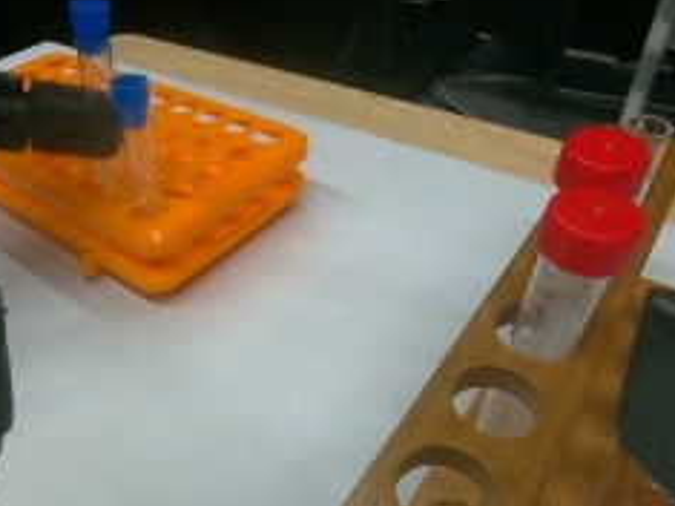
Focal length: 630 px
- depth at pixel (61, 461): 9 in.
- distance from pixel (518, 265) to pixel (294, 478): 4 in.
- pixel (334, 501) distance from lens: 9 in.
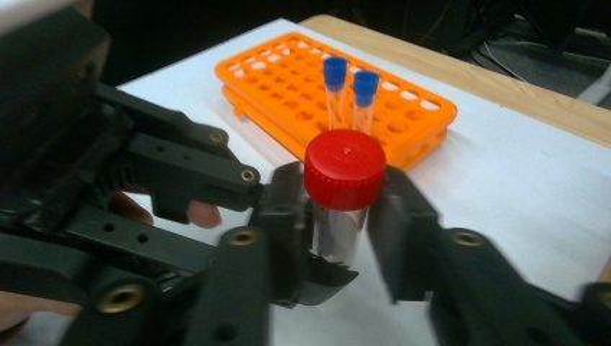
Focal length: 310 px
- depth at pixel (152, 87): 17 in.
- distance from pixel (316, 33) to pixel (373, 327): 17 in.
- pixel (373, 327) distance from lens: 8 in.
